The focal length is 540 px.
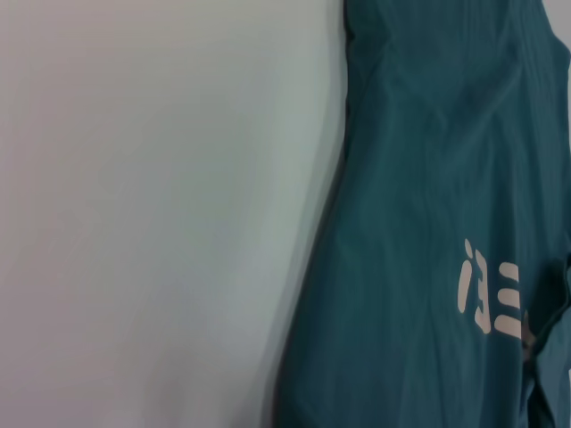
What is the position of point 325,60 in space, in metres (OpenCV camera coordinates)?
(0.021, -0.073, 0.251)

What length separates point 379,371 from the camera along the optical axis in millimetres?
242

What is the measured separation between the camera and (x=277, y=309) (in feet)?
0.653

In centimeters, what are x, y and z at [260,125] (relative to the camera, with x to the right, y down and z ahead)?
(-0.7, -3.5, 20.5)

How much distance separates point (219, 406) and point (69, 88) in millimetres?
103

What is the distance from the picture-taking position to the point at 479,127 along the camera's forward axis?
1.315ft

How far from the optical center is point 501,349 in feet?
1.238

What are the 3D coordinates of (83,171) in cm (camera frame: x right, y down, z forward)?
(-5.1, -1.2, 14.2)

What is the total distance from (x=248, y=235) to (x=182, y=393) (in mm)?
58

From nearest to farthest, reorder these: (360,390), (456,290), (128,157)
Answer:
1. (128,157)
2. (360,390)
3. (456,290)

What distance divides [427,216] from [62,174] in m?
0.214

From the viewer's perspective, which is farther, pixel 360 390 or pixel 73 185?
pixel 360 390

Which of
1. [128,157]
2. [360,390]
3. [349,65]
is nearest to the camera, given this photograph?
[128,157]

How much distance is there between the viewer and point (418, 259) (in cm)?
28.7

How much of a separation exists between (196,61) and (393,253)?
13.6 centimetres

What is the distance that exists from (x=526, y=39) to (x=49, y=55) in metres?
0.588

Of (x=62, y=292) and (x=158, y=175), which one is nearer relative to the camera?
(x=62, y=292)

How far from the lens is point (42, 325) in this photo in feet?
0.419

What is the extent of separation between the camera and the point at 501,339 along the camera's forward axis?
0.380 meters

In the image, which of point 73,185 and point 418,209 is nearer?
point 73,185

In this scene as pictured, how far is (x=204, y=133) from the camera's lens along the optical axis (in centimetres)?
18.0

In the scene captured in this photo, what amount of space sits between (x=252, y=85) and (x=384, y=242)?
102 millimetres

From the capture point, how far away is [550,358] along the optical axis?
0.418 meters
